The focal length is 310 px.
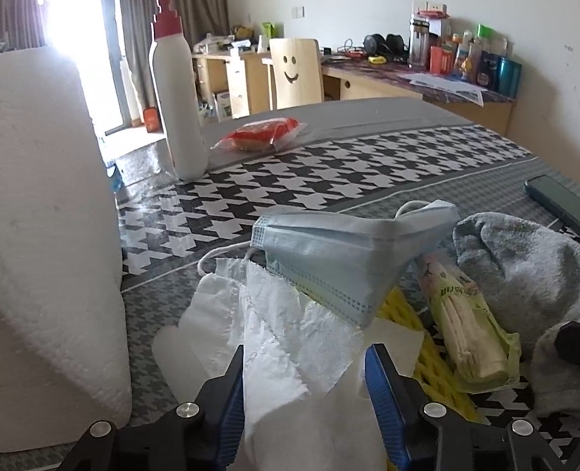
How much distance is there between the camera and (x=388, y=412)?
72 mm

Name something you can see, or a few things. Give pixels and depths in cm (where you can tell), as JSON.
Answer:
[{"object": "green tissue pack", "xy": [471, 330], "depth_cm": 10.6}, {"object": "yellow sponge", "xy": [426, 359], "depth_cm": 11.9}, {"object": "white pump bottle", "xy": [174, 92], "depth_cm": 23.3}, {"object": "white paper towel", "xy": [303, 374]}, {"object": "blue face mask", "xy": [343, 255], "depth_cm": 12.2}, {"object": "red snack packet", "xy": [259, 133], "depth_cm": 31.7}]

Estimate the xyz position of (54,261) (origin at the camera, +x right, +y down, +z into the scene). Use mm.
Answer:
(-89, 6, 89)

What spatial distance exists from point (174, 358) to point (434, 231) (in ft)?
0.465

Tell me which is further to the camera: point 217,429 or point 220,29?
point 220,29

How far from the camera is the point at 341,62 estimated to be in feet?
3.193

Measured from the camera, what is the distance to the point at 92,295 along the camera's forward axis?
11.8 cm

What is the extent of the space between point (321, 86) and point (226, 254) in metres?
0.903

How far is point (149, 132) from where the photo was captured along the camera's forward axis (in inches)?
111.05

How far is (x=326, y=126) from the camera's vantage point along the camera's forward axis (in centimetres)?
38.6

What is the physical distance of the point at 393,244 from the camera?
0.375 ft

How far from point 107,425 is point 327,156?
0.967 feet

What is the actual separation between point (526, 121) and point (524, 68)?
209 millimetres

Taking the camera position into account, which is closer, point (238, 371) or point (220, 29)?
point (238, 371)

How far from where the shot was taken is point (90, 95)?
2.671m

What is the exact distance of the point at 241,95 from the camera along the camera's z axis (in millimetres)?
1693

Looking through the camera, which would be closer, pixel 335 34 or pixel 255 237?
pixel 255 237

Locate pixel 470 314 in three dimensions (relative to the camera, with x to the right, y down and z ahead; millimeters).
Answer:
(77, 32, 111)
